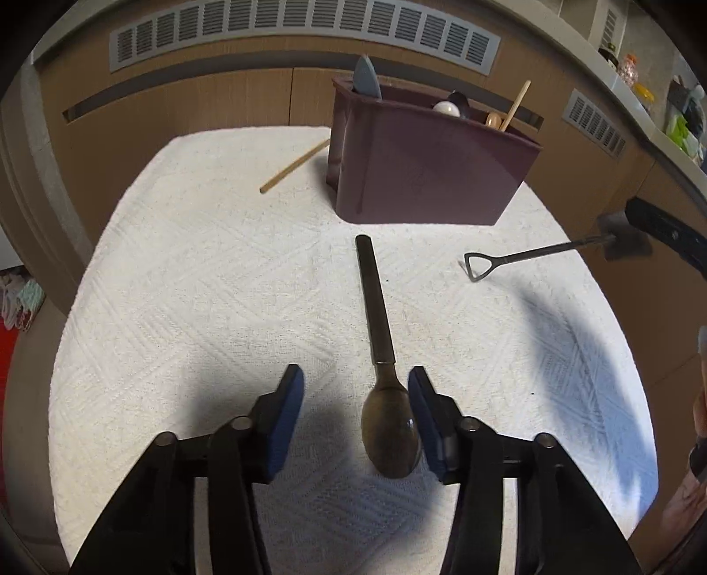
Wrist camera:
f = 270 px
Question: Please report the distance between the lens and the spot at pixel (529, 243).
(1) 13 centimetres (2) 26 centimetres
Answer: 2

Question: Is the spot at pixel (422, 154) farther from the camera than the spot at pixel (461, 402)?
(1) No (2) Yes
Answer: 2

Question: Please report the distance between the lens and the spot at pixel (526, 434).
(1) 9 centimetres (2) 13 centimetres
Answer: 2

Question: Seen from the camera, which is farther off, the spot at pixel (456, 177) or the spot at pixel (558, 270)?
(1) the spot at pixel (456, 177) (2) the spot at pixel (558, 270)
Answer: 2

